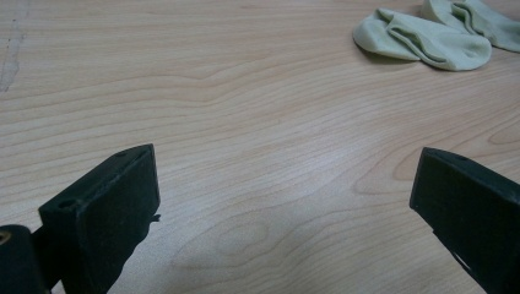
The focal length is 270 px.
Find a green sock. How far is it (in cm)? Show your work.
Location: (451, 50)
Edge pixels: (359, 25), (487, 59)
Size in the image = √((487 - 359)² + (59 - 25)²) = 132 px
Physical size ≈ 12.6 cm
Distance = focal length · physical size / size in the image = 270 · 12.6 / 132 = 25.8 cm
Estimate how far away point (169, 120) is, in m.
0.164
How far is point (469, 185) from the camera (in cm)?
7.0
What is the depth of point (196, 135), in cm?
15.9
